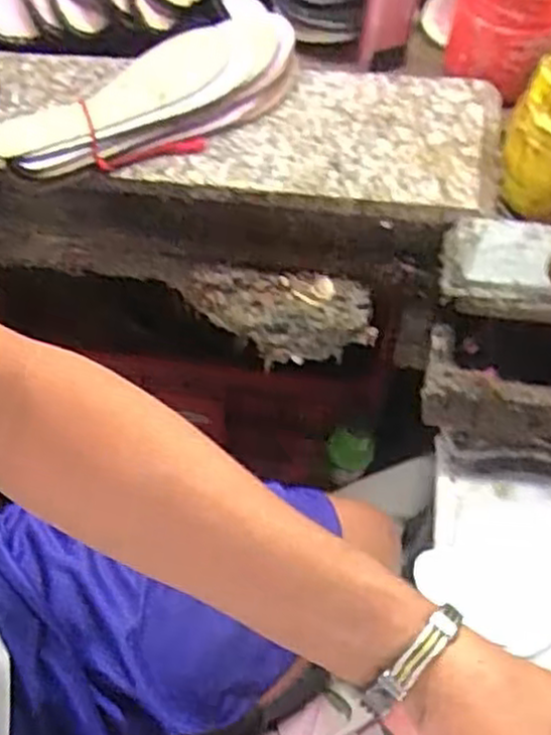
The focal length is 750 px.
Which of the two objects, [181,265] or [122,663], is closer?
[122,663]

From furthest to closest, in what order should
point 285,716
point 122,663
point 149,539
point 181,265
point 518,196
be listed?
point 285,716 > point 181,265 > point 518,196 > point 122,663 > point 149,539

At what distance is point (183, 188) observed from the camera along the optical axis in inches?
25.00

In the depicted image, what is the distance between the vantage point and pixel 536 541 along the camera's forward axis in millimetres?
621

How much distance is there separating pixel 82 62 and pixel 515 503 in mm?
554

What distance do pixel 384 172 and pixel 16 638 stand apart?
448mm

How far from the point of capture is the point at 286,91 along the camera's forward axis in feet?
2.240

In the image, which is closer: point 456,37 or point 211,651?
point 211,651

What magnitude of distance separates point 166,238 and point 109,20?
20.9 centimetres

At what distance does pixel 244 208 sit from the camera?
2.098 ft

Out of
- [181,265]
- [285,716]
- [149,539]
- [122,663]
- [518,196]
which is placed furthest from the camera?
[285,716]

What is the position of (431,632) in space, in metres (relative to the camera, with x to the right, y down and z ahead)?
(0.069, 0.118, 0.331)

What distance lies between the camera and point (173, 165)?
636 millimetres

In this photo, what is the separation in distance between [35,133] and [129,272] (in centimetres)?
14.4

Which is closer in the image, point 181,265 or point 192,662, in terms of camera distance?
point 192,662

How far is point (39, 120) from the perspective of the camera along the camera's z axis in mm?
638

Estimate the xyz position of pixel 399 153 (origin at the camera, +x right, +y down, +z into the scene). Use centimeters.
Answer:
(9.7, -16.9, 63.9)

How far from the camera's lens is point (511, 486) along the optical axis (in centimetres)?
65.8

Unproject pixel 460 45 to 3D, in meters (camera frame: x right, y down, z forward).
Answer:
(0.154, -0.270, 0.689)

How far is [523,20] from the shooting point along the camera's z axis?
0.651 meters

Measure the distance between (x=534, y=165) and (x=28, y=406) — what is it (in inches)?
17.65

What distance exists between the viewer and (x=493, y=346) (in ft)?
2.348

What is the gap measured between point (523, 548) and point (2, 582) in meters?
0.408
